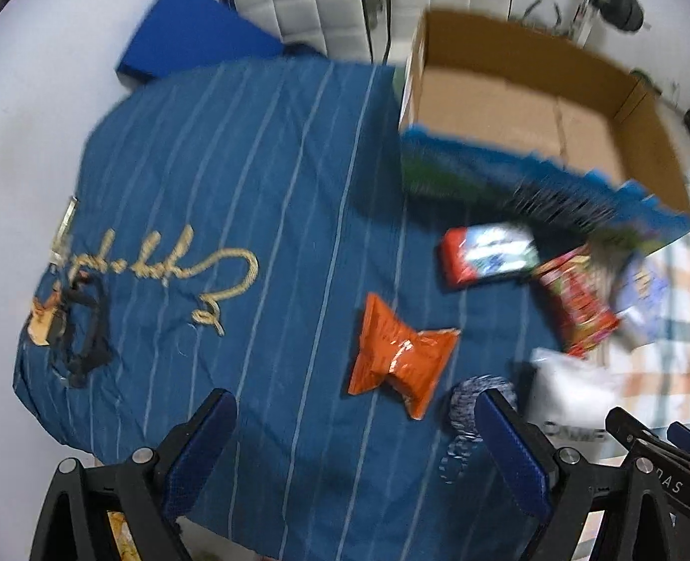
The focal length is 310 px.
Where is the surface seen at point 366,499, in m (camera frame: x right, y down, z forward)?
(0.021, 0.220, 0.253)

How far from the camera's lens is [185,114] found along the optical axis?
1.322ft

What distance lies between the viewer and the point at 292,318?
11.97 inches

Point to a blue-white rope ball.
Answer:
(463, 402)

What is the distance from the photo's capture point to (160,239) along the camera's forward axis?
34.7 cm

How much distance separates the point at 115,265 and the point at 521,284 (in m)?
0.51

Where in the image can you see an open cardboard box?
[526, 109]

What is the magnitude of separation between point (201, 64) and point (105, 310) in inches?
19.93

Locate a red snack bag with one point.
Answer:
(575, 303)

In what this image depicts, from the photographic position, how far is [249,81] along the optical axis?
1.328 feet

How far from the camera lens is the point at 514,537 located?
0.21 metres

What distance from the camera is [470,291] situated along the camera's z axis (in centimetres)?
28.8

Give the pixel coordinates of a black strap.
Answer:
(83, 333)

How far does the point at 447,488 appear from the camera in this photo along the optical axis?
0.24m

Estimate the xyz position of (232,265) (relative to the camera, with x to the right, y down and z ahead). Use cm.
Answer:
(-12.5, -1.8, 32.5)

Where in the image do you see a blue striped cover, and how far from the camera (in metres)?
(201, 212), 0.347 metres

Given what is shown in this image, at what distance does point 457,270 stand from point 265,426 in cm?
24.4

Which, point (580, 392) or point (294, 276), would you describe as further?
point (294, 276)

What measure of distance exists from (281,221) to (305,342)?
135 mm

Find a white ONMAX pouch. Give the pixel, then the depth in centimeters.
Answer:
[572, 403], 20.7 centimeters

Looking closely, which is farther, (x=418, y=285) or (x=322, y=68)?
(x=322, y=68)

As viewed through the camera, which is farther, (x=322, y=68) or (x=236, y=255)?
(x=322, y=68)

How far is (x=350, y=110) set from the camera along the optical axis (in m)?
0.37
